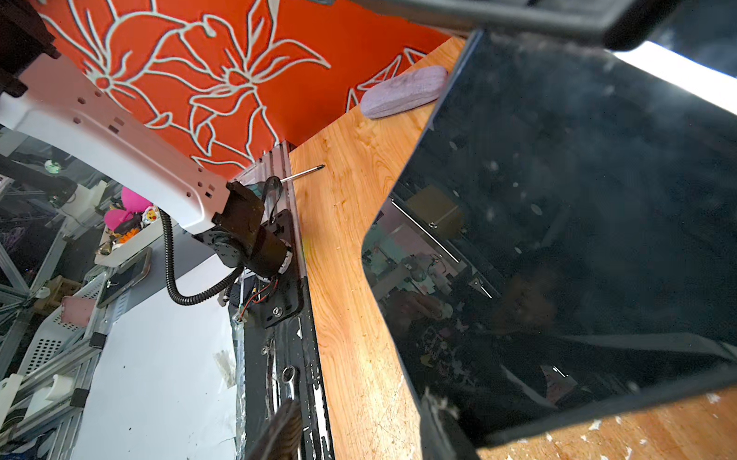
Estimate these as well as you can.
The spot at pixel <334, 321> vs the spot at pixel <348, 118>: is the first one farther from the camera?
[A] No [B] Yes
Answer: A
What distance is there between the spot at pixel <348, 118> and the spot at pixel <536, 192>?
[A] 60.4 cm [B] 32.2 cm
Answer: A
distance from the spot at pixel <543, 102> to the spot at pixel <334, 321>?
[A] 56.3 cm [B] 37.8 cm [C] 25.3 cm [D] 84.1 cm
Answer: B
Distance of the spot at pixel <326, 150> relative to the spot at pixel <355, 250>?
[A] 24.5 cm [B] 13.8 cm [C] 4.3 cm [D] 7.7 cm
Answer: A
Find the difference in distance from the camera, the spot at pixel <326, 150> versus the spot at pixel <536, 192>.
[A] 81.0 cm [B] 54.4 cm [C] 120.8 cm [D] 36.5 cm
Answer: B
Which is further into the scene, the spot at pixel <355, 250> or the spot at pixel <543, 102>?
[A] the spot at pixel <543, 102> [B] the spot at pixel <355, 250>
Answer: B
